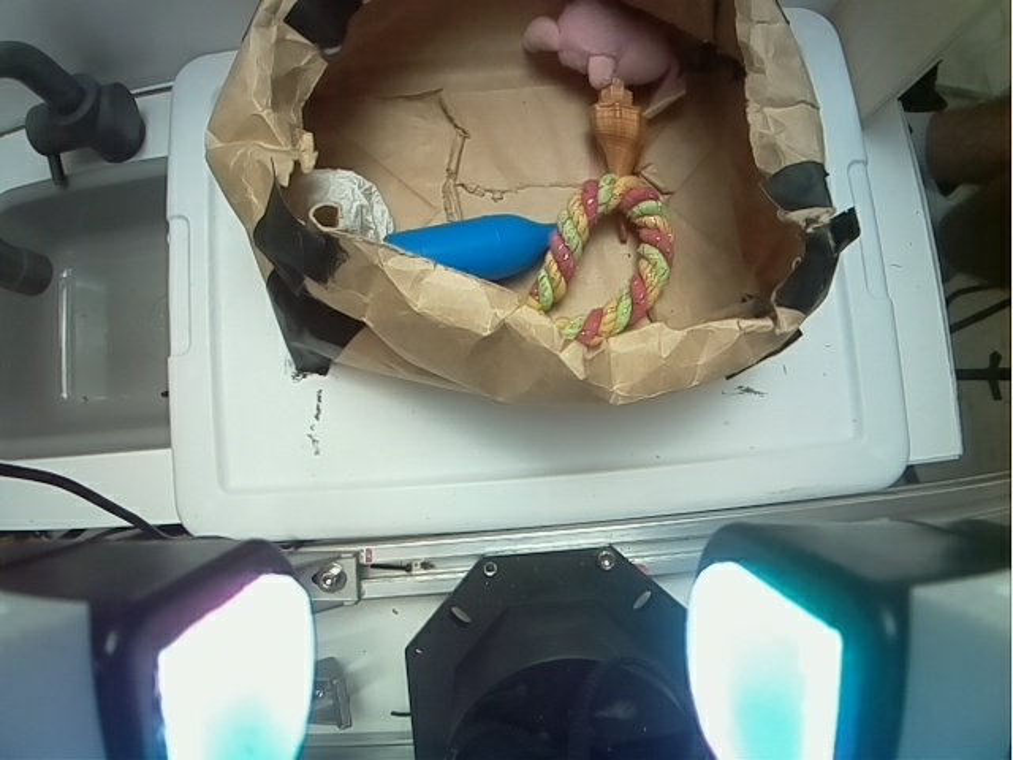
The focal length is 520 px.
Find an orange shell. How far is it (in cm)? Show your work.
Position in the image: (618, 135)
Edges: (605, 86), (634, 170)
Apparent span = √((634 − 605)² + (170 − 86)²) = 89 px
Physical span ≈ 4.7 cm
Depth = focal length × physical span ÷ apparent span = 520 × 4.7 ÷ 89 = 27.5 cm
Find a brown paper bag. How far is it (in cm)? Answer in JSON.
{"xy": [459, 326], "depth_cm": 18.5}
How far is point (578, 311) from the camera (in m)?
0.29
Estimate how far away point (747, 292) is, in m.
0.28
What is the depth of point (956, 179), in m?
0.29
